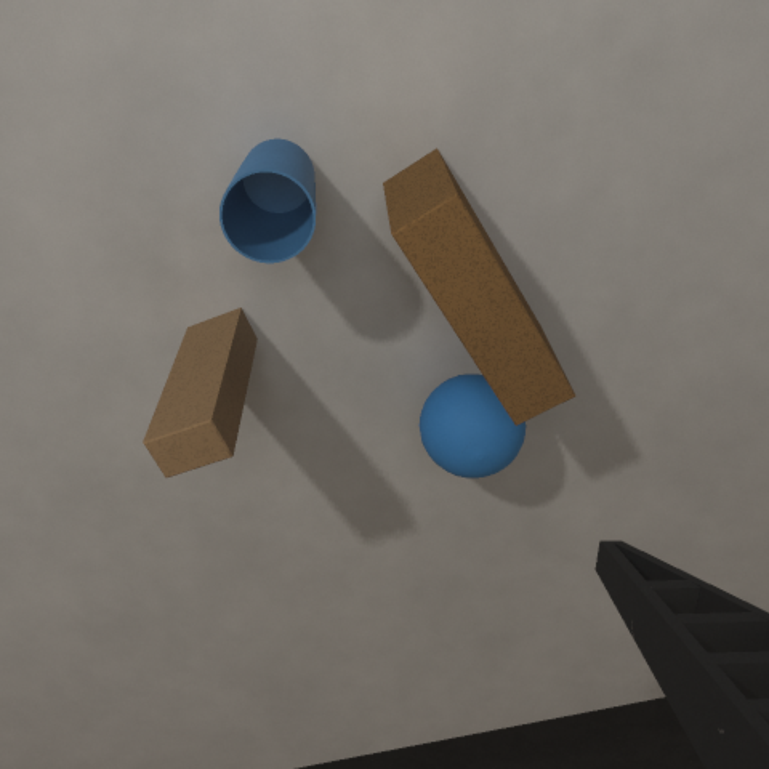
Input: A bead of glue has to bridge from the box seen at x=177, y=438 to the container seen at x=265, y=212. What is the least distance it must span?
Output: 5 centimeters.
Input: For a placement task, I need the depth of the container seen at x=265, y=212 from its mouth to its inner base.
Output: 6 centimeters.
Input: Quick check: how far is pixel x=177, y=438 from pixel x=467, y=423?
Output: 15 centimeters.
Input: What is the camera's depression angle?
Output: 59°.
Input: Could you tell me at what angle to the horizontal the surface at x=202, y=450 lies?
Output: 0°.
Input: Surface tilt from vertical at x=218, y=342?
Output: 0°.
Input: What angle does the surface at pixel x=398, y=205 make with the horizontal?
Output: 90°.
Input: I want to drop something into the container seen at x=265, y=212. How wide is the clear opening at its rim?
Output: 4 centimeters.
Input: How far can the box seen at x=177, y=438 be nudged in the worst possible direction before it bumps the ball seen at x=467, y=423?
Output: 10 centimeters.
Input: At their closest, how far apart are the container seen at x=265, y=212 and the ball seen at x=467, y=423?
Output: 12 centimeters.
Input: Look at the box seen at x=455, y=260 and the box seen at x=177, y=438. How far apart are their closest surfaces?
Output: 10 centimeters.
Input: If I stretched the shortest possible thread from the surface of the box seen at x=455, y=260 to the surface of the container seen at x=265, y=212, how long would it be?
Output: 3 centimeters.
